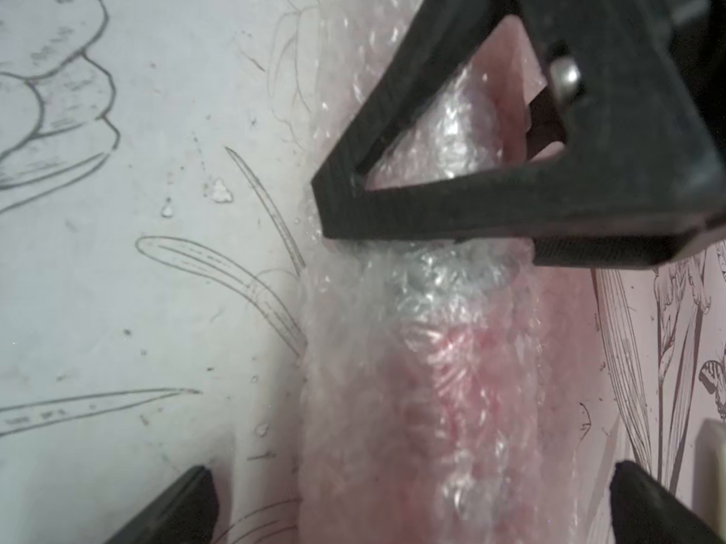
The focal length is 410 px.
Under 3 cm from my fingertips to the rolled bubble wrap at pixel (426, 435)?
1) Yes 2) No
1
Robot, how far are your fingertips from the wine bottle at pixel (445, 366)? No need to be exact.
3 cm
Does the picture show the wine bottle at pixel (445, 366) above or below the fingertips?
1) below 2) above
2
